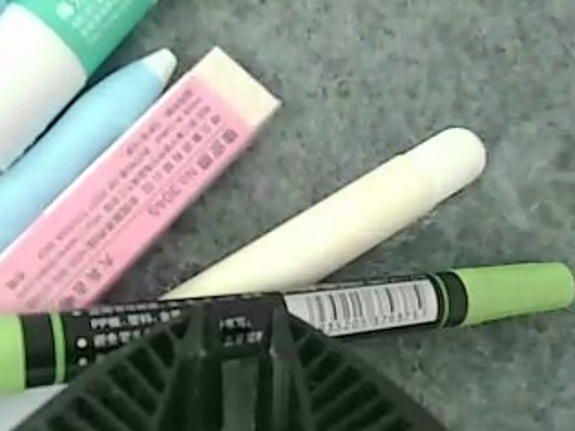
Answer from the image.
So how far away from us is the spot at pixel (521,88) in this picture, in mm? 172 millimetres
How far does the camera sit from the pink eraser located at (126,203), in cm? 13.8 centimetres
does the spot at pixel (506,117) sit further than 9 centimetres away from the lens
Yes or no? Yes
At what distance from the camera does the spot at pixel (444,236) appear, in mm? 163 millimetres
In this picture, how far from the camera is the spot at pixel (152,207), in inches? 5.5 inches
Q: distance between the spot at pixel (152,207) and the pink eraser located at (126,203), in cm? 0.4 centimetres
